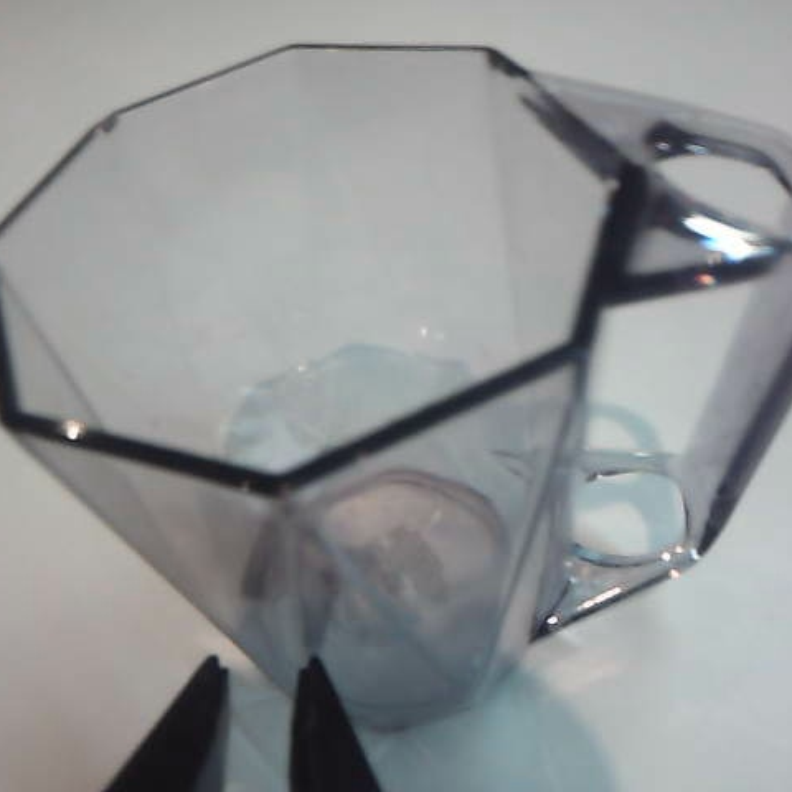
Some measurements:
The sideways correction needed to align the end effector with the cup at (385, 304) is 2.1 cm right.
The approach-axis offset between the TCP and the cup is 14.9 cm.
